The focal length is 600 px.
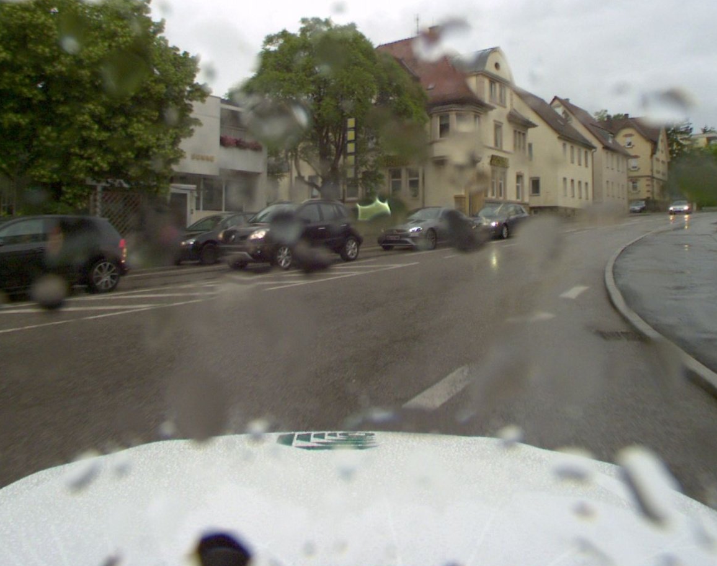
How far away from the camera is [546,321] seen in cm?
779

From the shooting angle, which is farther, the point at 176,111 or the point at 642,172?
the point at 642,172

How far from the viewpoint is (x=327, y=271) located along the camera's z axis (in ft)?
42.5

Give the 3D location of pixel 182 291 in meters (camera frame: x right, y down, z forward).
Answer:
(-3.02, 0.14, 10.17)

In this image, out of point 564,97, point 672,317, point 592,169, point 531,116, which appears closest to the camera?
point 672,317

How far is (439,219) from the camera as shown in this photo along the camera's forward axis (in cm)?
2081

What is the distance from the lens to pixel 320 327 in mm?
7323

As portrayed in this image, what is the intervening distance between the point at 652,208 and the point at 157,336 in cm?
7924

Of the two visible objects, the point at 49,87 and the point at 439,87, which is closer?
the point at 49,87

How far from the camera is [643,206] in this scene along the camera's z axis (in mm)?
75873

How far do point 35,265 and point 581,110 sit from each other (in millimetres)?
67005

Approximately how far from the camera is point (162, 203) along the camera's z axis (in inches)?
1192

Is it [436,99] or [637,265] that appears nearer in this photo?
[637,265]

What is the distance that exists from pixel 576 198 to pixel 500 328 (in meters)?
52.6

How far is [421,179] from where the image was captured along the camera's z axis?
39885 mm

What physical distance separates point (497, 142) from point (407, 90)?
1110 centimetres

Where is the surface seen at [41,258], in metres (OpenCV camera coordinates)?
(-5.33, -0.41, 9.75)

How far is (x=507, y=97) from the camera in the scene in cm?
4315

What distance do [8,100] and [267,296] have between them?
1239 cm

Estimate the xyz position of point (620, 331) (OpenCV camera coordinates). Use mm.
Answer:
(2966, 512, 7245)

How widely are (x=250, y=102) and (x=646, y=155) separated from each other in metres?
64.8

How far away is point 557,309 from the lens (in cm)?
873

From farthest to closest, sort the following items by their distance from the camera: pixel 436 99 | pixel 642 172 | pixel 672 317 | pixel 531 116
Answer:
1. pixel 642 172
2. pixel 531 116
3. pixel 436 99
4. pixel 672 317
